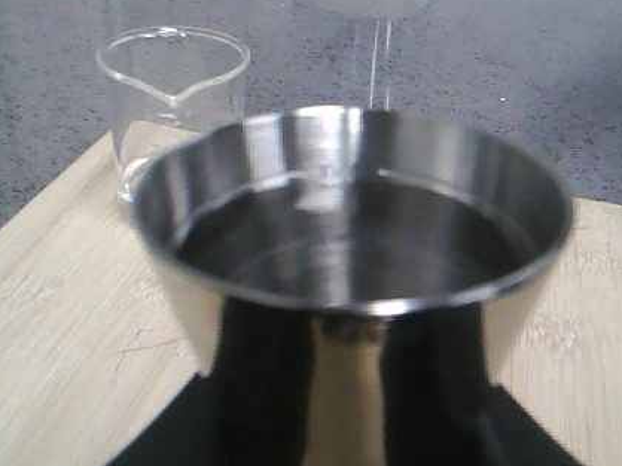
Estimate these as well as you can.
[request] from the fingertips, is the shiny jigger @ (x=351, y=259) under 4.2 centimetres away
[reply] yes
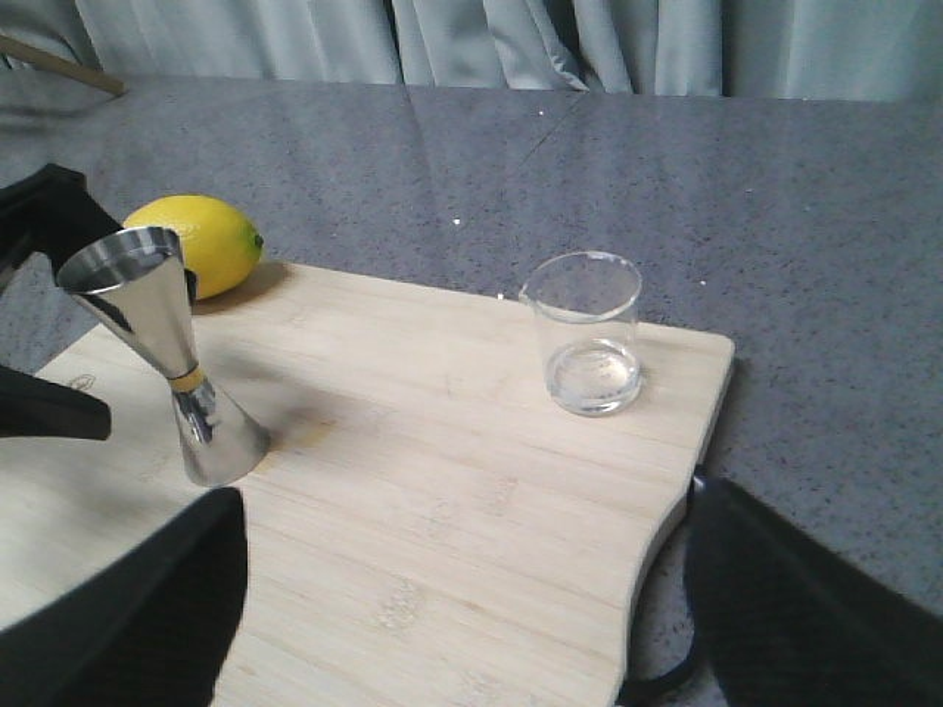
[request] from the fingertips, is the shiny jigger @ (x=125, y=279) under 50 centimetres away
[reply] yes
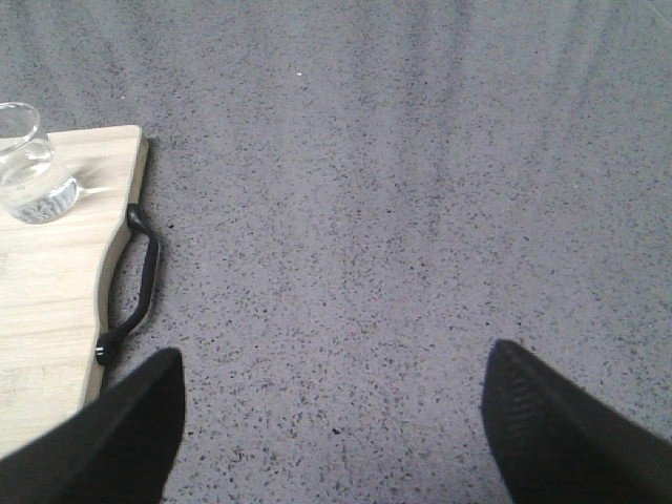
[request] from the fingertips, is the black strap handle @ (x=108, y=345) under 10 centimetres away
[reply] no
